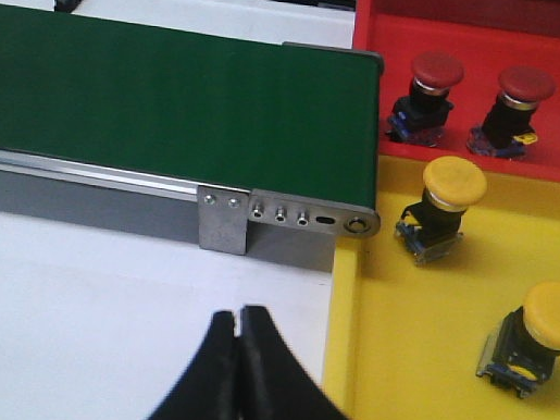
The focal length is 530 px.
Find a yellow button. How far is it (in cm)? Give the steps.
Location: (556, 308)
Endpoints: (555, 282), (555, 349)
Size in pixels = 349 - 282 = 67 px
Actual size ≈ 3.5 cm
Distance from the camera = focal length · actual size / size in pixels = 530 · 3.5 / 67 = 27.7 cm
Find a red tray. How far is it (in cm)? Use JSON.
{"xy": [495, 31], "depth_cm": 55.0}
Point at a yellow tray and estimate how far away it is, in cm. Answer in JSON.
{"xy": [410, 325], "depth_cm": 34.9}
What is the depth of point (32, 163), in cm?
34.2
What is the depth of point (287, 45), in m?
0.417
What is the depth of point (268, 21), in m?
0.567
